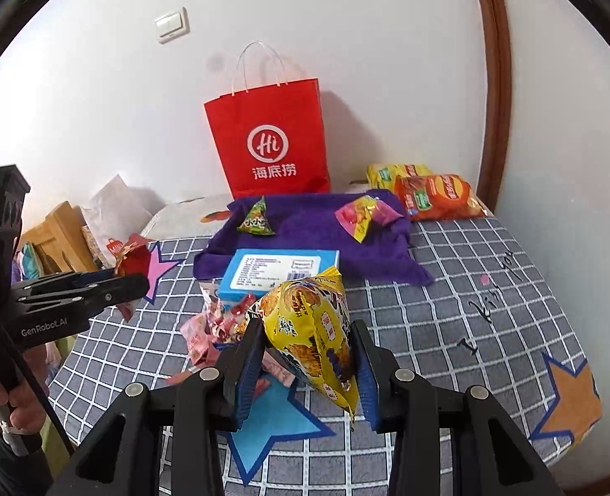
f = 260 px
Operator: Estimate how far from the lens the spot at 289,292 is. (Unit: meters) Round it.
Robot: 0.10 m.
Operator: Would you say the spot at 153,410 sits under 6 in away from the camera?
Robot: Yes.
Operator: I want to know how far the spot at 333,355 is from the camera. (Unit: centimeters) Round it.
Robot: 10 cm.
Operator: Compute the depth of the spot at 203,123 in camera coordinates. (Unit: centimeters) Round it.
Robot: 57 cm.
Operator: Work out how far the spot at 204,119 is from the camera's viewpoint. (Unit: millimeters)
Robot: 563 mm.
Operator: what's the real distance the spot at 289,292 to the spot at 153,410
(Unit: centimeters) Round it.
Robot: 7 cm.
